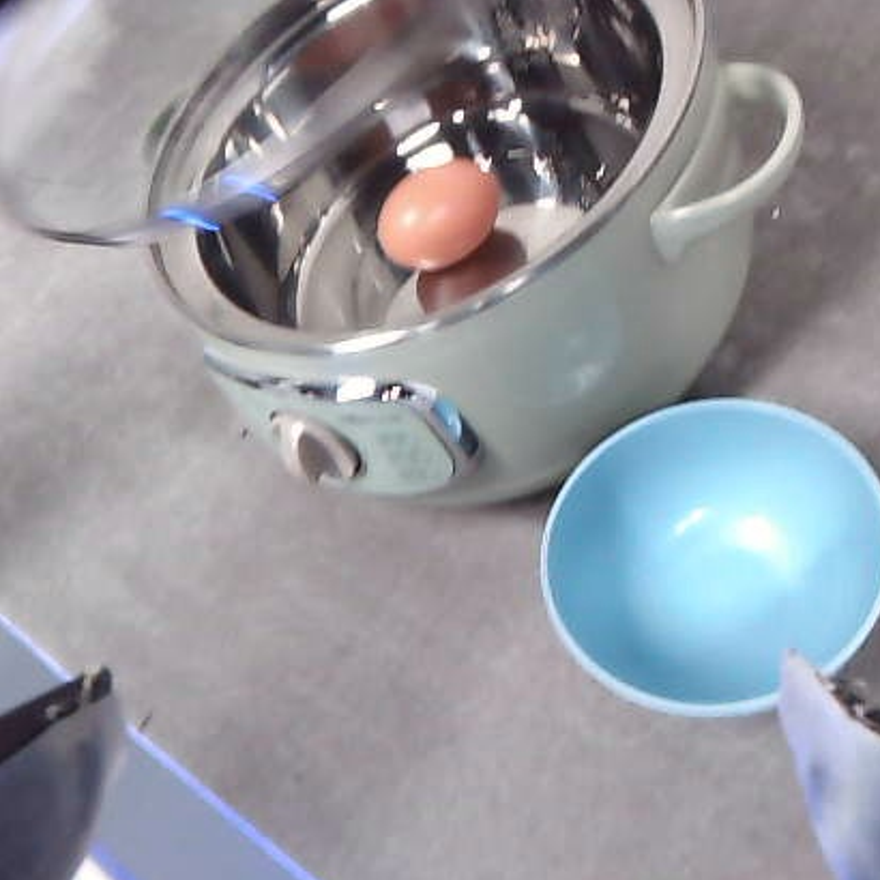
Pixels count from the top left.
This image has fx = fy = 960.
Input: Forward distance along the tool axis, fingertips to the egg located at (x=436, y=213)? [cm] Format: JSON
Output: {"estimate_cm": 32.5}
